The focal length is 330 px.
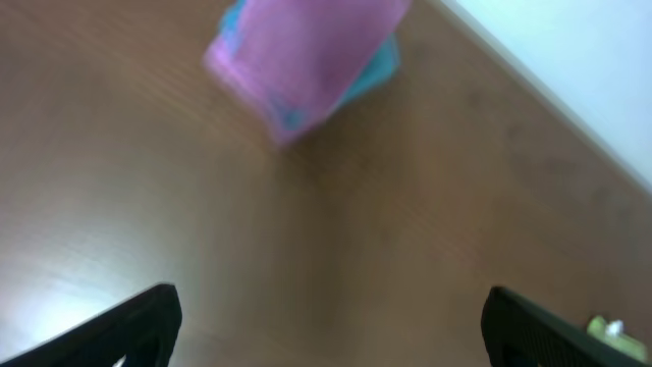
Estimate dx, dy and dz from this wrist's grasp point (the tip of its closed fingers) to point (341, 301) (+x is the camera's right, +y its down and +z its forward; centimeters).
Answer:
(1.8, 11.0, 31.1)

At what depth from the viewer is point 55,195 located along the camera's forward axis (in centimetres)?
30.2

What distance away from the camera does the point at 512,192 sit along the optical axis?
524 millimetres

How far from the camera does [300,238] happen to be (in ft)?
1.28

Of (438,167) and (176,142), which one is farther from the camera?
(438,167)

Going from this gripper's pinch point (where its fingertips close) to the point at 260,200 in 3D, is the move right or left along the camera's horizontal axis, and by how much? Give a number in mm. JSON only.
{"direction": "left", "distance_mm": 75}

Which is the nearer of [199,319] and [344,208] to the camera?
[199,319]

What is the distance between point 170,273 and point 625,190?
0.81 m

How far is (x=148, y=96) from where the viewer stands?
0.33 m

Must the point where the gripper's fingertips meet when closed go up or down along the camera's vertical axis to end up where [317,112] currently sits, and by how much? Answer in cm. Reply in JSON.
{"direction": "up", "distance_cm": 10.4}

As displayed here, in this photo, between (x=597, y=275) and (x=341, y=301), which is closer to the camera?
(x=341, y=301)

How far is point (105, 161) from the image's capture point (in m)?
0.32

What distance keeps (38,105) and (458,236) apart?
51.2 centimetres

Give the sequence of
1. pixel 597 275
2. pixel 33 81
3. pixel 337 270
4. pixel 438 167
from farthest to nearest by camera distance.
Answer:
pixel 597 275 > pixel 438 167 > pixel 337 270 > pixel 33 81

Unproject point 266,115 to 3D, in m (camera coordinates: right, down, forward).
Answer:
(-0.070, -0.078, 0.378)

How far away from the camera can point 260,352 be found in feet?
1.21

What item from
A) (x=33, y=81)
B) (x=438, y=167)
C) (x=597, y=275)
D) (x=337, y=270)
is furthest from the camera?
(x=597, y=275)

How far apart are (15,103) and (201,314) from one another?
0.26m

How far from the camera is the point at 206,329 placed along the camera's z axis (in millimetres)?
347

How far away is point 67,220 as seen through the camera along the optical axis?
305 millimetres

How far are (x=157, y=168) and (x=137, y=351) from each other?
29.1 cm

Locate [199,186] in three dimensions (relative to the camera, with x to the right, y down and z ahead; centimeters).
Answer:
(-13.7, 0.2, 35.0)

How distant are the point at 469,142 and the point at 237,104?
13.26 inches

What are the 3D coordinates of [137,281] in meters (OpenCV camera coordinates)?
(-0.189, 0.096, 0.325)

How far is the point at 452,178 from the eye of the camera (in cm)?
47.9

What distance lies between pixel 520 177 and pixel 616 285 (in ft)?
1.06

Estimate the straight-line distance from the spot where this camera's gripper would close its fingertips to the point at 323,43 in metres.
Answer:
0.27
